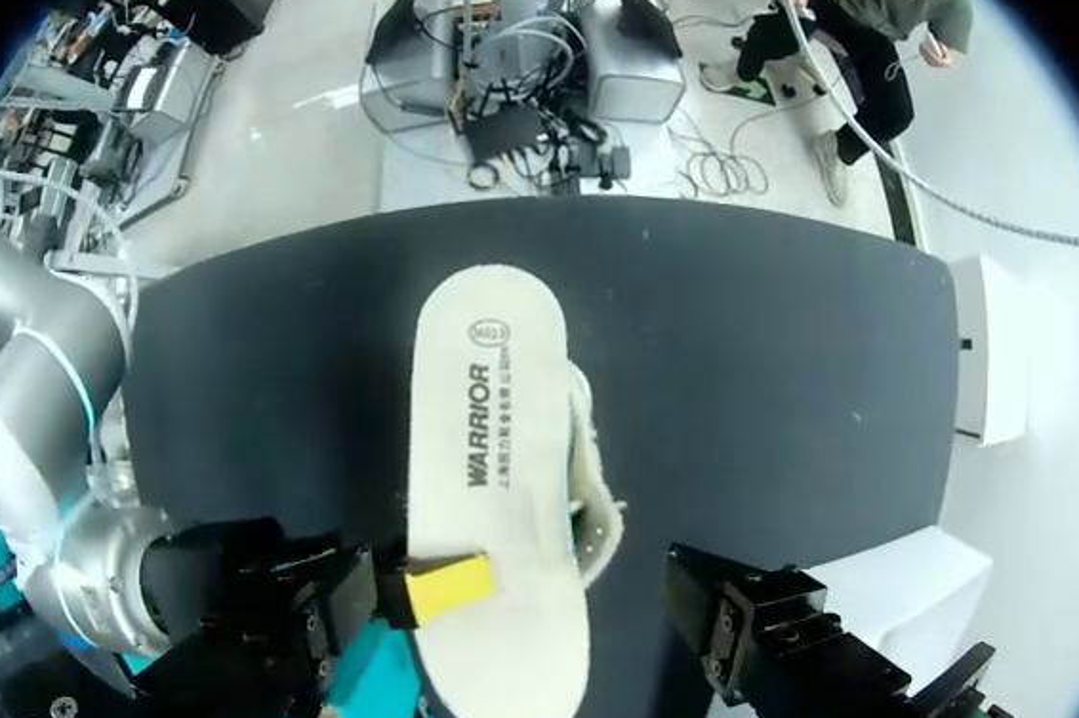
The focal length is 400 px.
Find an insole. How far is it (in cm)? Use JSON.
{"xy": [508, 658], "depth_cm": 17.1}
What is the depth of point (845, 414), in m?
0.323
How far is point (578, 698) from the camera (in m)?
0.173
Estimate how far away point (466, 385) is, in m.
0.166
